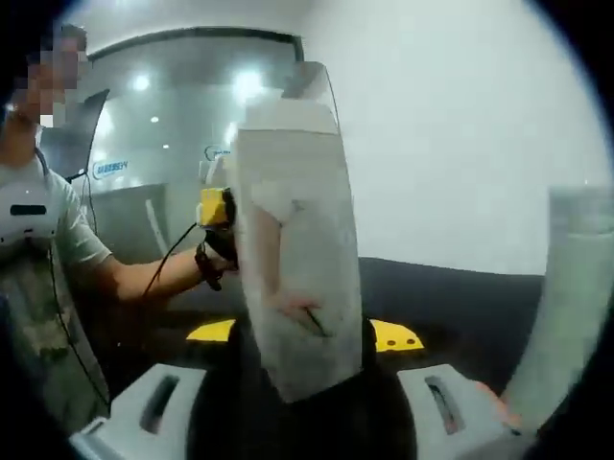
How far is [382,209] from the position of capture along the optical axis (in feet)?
2.264

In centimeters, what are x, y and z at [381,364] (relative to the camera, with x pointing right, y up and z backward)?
(3.0, -5.3, -6.2)

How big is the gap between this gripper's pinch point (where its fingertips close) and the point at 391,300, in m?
0.275

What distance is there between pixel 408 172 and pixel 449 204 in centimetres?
17.6

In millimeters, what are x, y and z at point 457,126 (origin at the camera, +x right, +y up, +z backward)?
(411, 277, -381)

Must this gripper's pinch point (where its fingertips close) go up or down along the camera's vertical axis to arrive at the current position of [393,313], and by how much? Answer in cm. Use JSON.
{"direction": "down", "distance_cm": 8.3}

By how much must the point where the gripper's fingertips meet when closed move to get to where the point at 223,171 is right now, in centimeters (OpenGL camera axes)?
(-10.8, 12.4, -9.1)

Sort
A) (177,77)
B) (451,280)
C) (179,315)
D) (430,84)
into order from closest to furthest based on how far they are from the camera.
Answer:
1. (179,315)
2. (451,280)
3. (430,84)
4. (177,77)

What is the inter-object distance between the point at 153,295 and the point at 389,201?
71.9 cm

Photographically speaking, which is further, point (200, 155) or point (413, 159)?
point (200, 155)

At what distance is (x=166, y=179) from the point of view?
75.9 centimetres

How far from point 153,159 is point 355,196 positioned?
950 millimetres

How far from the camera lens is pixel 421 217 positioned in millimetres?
545

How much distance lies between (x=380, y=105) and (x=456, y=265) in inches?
23.55

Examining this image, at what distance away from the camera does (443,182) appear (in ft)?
1.507

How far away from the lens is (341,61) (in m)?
0.730

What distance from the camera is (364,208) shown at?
778 mm

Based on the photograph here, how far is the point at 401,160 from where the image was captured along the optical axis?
58.3 centimetres

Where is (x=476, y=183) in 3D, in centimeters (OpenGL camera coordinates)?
(43.4, 11.6, -36.8)

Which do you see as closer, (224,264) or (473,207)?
(224,264)

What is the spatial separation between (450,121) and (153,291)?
80.4 cm

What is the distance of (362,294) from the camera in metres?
0.396

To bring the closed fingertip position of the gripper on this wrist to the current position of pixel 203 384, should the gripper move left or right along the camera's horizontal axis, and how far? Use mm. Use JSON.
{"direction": "left", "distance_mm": 45}

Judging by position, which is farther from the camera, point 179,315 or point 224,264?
point 179,315

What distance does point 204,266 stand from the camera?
0.278 m

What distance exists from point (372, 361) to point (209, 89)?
1.223m

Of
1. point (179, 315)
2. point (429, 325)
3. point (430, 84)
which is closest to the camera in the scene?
point (429, 325)
